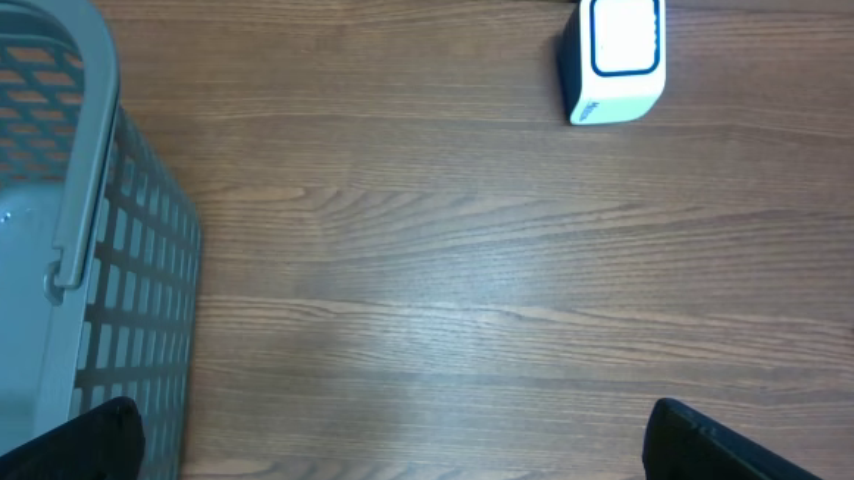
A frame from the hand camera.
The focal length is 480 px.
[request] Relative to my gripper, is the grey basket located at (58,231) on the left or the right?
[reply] Left, judging by the image.
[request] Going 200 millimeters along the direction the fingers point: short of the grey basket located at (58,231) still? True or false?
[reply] false
